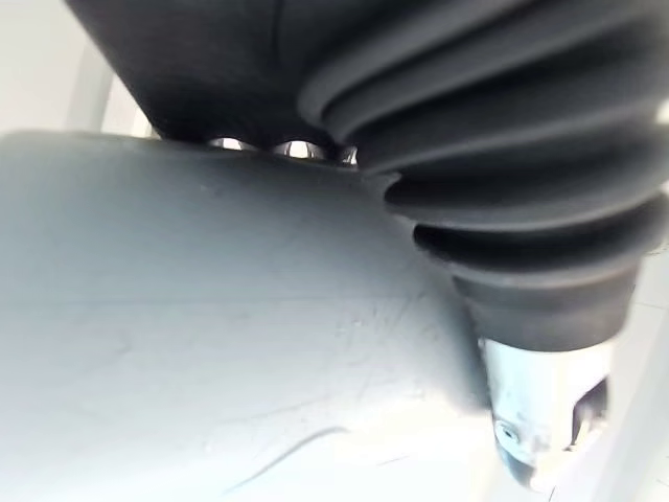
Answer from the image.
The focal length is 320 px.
the point at (106, 227) observed depth (m) = 0.064
the point at (130, 176) camera distance (m) = 0.067
depth of the point at (549, 266) (m) = 0.060
depth reading for the point at (229, 391) (m) = 0.064
the point at (549, 266) ↔ the point at (274, 160) distance (m) = 0.064
3D distance between the point at (106, 227) and the point at (194, 280) (m) = 0.020
true distance the point at (346, 362) to the point at (229, 391) (m) = 0.026
